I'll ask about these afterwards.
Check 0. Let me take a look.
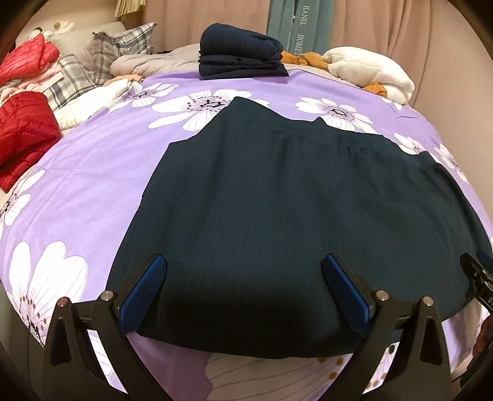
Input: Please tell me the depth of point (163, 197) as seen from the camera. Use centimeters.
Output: 14.3 cm.
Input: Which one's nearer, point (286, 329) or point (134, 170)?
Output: Point (286, 329).
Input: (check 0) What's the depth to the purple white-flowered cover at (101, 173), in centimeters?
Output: 19.3 cm.
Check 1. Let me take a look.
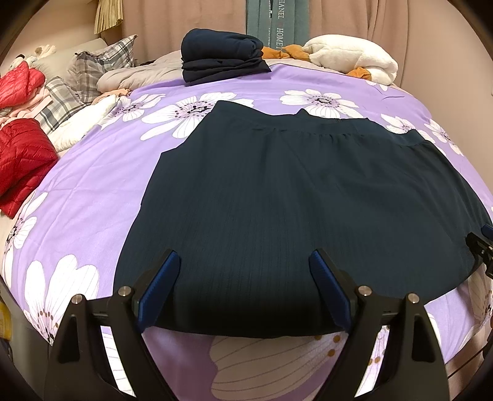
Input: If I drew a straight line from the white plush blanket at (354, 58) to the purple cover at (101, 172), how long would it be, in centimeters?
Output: 94.1 cm.
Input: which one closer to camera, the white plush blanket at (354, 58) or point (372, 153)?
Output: Point (372, 153).
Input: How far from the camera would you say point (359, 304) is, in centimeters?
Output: 6.1 cm.
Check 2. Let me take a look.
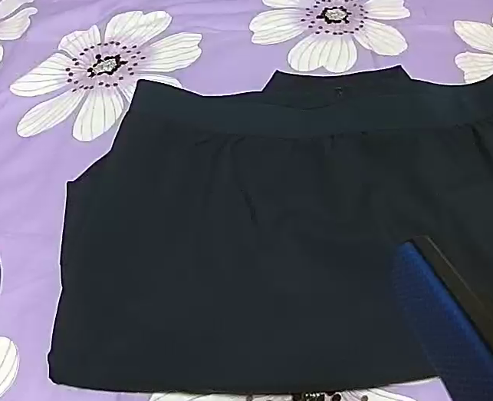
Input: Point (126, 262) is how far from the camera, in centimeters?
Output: 37.2 cm.
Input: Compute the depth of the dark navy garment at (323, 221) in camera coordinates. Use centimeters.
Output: 40.0 cm.
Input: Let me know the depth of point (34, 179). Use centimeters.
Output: 45.8 cm.
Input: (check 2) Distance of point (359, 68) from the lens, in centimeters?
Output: 56.0 cm.
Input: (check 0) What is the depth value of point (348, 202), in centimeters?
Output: 14.7 cm.
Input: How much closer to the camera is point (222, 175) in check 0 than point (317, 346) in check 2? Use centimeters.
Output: 18.3 cm.
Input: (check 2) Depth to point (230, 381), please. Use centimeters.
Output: 33.3 cm.
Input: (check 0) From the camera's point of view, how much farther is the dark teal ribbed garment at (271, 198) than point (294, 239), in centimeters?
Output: 2.6 cm.
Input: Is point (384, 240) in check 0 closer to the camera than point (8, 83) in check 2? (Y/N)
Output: Y.
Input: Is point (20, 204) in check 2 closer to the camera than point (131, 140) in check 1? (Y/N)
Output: N.
